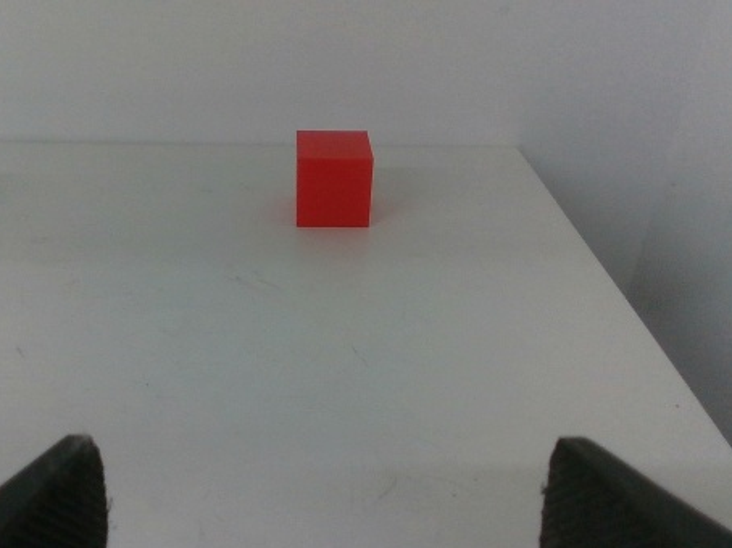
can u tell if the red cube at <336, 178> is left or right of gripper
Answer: It's right for the red cube at <336, 178>.
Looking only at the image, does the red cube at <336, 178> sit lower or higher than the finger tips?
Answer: In the image, the red cube at <336, 178> appears higher than the finger tips.
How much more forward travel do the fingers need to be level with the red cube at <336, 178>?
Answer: Still 371 mm.
